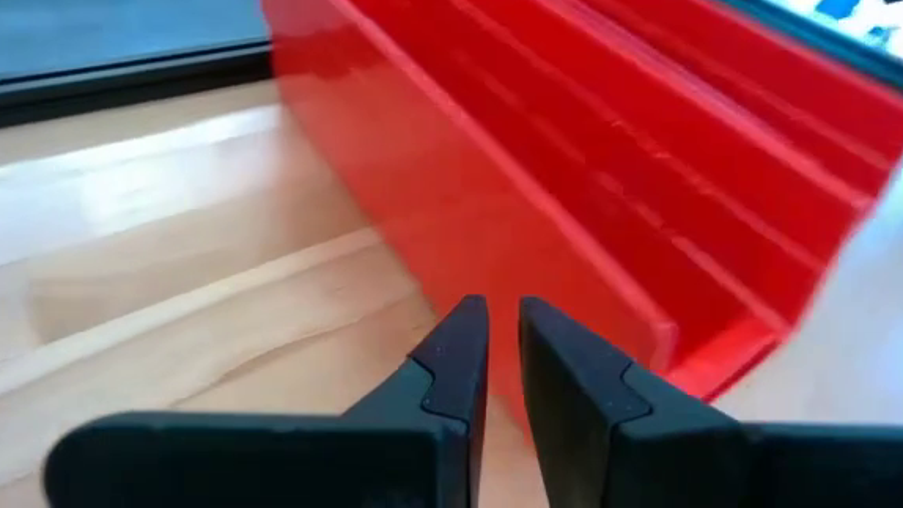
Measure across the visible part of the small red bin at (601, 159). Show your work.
Real span ≈ 27.5 cm
Edges: (273, 33), (805, 304)
Span in pixels = √((805 - 273)² + (304 - 33)²) = 597 px
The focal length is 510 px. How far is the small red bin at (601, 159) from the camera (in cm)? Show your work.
Distance = focal length × real span / span in pixels = 510 × 27.5 / 597 = 23.5 cm
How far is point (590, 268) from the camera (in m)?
0.122
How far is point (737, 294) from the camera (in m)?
0.191
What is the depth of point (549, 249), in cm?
13.5
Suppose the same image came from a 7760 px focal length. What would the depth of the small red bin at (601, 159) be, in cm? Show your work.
Distance = focal length × real span / span in pixels = 7760 × 27.5 / 597 = 357.5 cm
